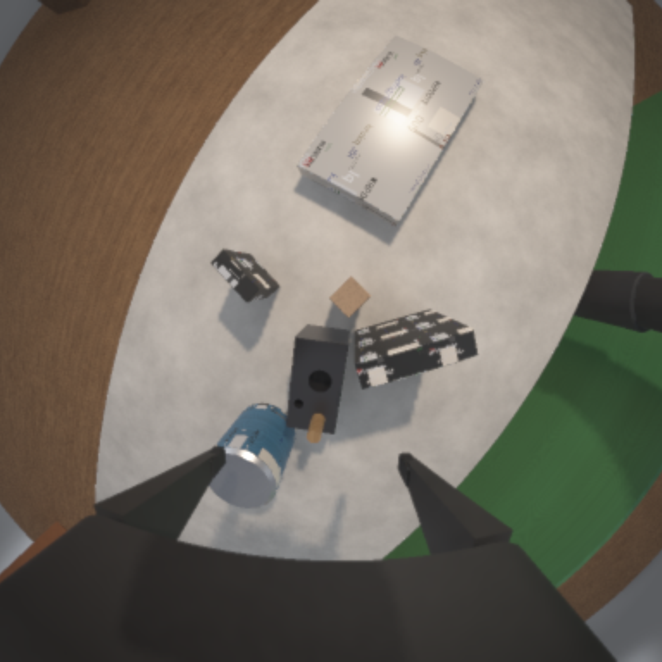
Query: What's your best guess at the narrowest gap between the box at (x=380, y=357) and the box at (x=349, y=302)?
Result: 1.0 inches.
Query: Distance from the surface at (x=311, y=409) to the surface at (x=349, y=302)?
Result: 4.2 inches.
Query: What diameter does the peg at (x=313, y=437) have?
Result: 0.5 inches.
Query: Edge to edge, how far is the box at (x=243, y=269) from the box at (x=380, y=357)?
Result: 3.6 inches.
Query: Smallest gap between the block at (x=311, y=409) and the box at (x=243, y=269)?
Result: 2.0 inches.
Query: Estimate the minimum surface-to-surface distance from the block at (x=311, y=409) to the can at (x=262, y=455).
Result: 0.9 inches.
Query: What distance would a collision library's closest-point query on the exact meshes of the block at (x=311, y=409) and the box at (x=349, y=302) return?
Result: 1.0 inches.
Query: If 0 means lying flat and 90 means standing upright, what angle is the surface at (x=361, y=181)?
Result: 0°.
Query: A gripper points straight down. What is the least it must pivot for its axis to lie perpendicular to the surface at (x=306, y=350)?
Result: 0°.
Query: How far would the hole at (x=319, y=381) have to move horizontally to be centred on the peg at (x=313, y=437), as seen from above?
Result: 1.5 inches.
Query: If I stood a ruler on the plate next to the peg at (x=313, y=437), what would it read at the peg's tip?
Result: 1.3 inches.
